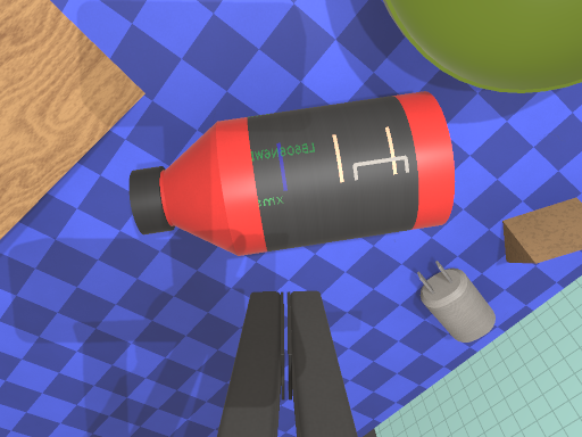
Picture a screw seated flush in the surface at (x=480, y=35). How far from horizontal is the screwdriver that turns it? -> 42 deg
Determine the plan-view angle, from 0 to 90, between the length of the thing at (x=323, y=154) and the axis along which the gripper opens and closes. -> 6 deg
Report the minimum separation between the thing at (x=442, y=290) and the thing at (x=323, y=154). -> 2.2 inches
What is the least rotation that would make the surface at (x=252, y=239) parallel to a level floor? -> 17 deg
